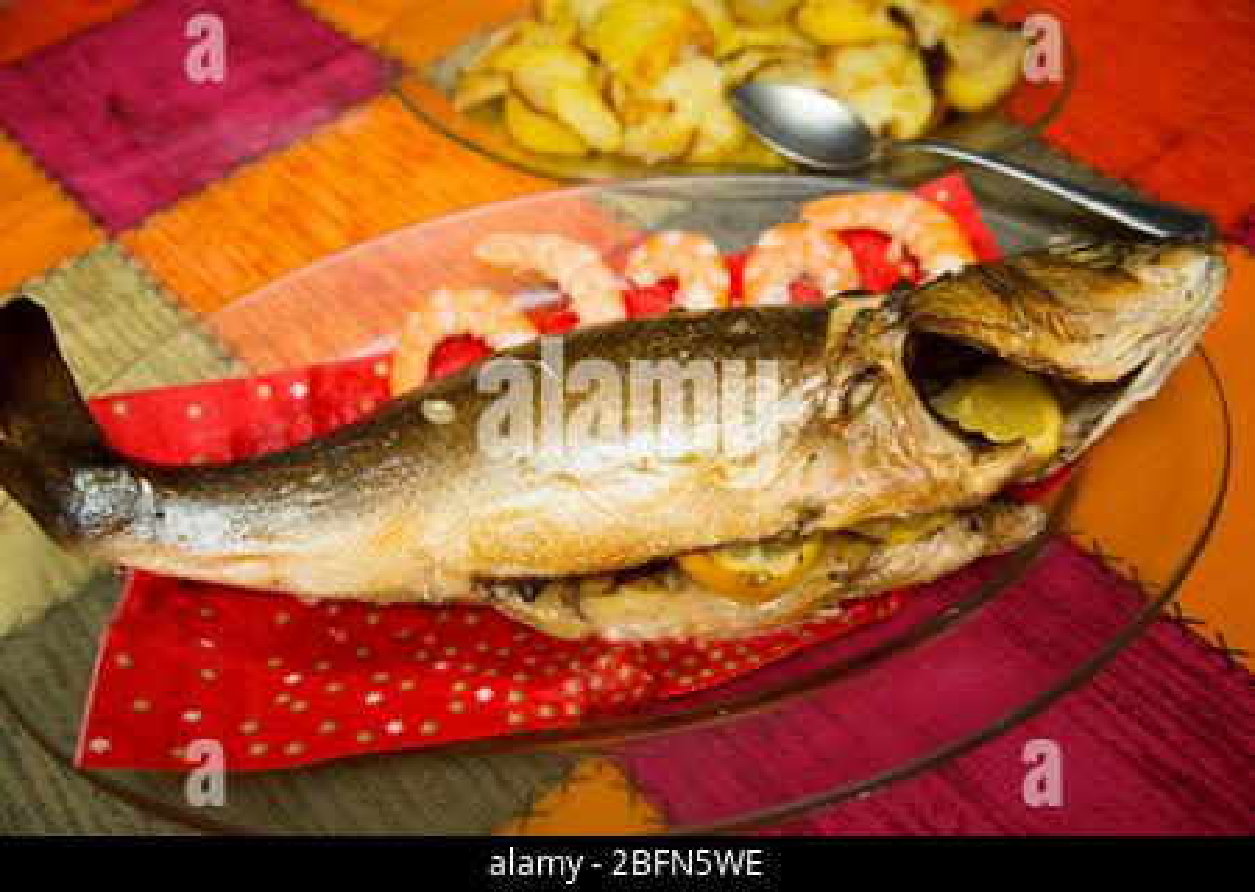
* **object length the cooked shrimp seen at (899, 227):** 6cm
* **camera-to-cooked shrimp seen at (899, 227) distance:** 71cm
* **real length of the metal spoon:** 20cm
